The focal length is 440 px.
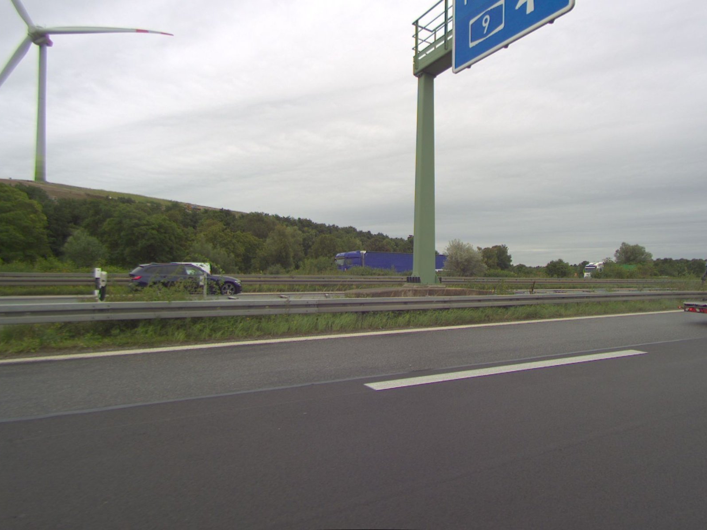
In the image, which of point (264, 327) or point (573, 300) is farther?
point (573, 300)

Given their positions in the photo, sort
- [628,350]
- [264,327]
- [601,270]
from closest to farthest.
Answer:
[628,350] < [264,327] < [601,270]

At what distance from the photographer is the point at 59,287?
16650 millimetres

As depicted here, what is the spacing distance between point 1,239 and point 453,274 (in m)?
54.1

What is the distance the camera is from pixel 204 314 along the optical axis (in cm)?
888

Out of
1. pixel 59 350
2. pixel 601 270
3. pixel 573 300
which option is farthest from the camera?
pixel 601 270

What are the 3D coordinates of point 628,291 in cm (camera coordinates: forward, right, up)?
(1685, 1095, -101)

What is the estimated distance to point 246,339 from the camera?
8.13 meters

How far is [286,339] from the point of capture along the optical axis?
8.24 metres

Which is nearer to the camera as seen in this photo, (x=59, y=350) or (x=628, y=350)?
(x=59, y=350)

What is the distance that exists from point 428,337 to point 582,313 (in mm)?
7607

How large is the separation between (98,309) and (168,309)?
1117mm

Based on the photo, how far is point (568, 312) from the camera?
45.1 feet

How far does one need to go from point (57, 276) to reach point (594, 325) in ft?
68.8

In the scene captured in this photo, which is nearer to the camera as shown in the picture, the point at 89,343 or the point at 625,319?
the point at 89,343

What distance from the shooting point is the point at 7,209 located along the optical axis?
51.0m

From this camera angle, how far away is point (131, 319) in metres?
8.35

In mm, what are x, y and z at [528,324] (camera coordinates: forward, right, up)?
(10502, 4297, -1415)

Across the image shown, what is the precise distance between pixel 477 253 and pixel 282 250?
4174 cm

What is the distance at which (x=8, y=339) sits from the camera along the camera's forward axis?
725 centimetres

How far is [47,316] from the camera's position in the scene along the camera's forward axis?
24.2ft

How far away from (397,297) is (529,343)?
12.2 feet

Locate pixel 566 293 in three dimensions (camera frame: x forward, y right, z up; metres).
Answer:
(14.62, 7.31, -0.94)
